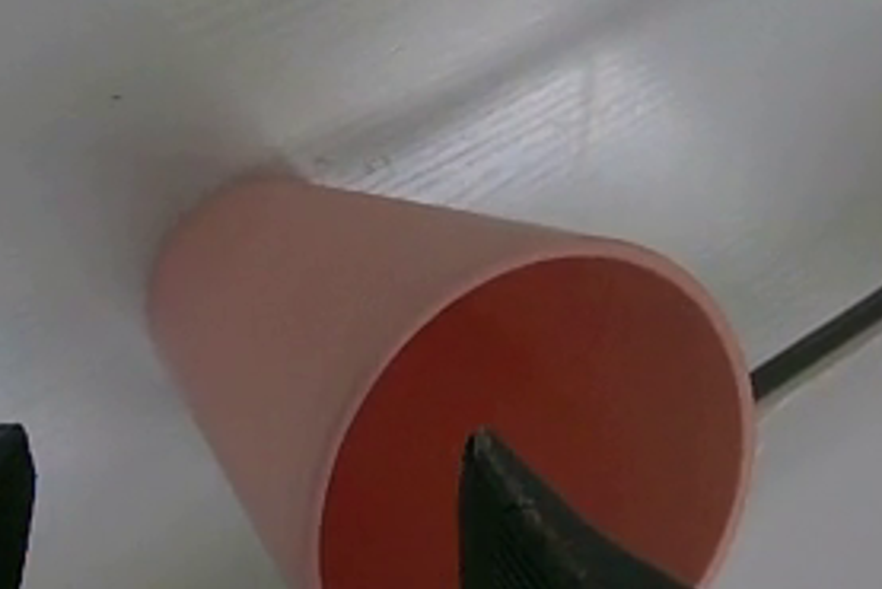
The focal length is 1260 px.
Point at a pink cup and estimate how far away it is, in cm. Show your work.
Location: (339, 329)
Edge pixels: (248, 515), (682, 272)
Apparent span = √((682 - 248)² + (515 - 272)²) = 497 px
Physical span ≈ 8.3 cm
Depth = focal length × physical span / apparent span = 1260 × 8.3 / 497 = 21.0 cm
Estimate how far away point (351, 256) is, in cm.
21.5
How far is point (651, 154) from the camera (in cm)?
35.1
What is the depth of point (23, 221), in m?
0.286
